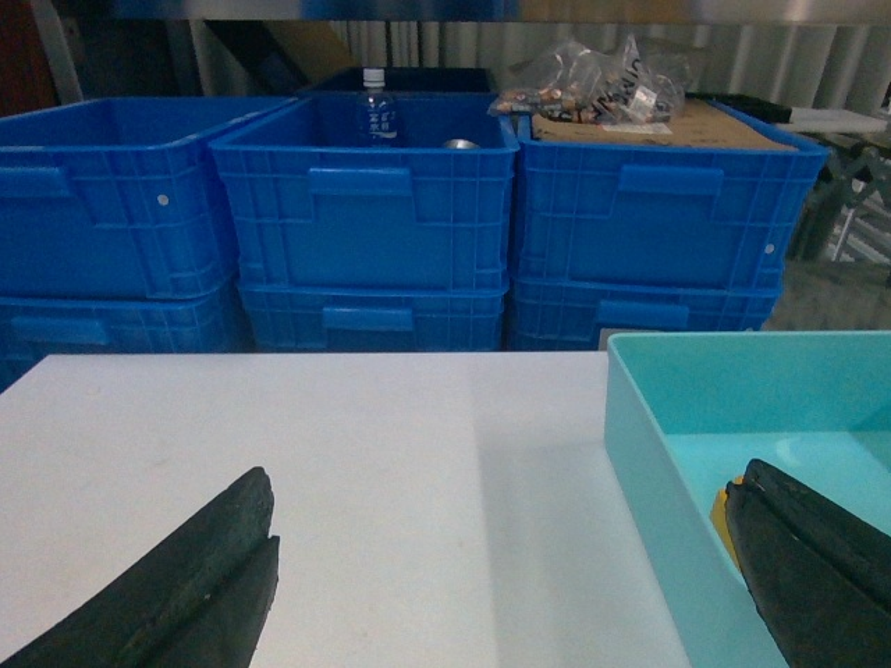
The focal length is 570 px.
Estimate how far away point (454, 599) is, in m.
0.357
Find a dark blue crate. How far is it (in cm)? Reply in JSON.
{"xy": [607, 212], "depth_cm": 61.9}
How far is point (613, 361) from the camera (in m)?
0.428
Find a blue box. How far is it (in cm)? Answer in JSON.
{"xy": [332, 215], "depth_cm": 59.3}
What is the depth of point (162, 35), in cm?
107.8
